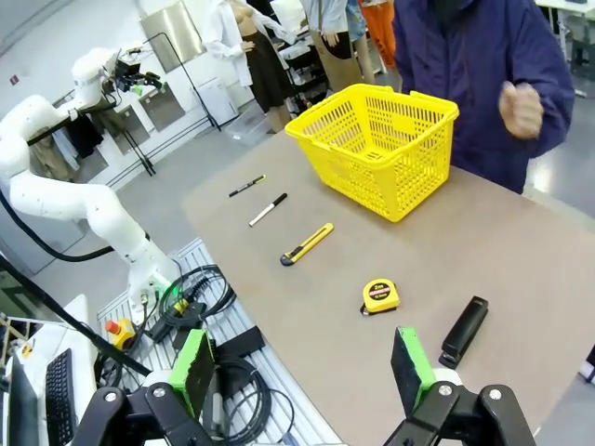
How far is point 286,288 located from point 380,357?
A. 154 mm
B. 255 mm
B. 255 mm
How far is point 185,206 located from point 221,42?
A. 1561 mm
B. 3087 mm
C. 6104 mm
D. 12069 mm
A. 1561 mm
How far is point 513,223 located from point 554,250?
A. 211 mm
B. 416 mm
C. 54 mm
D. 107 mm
D. 107 mm
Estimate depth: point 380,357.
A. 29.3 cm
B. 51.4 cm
B. 51.4 cm
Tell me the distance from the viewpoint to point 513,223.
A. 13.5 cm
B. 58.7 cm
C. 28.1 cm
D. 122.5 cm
B. 58.7 cm
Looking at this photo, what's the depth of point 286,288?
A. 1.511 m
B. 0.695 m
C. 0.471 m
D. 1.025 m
B. 0.695 m
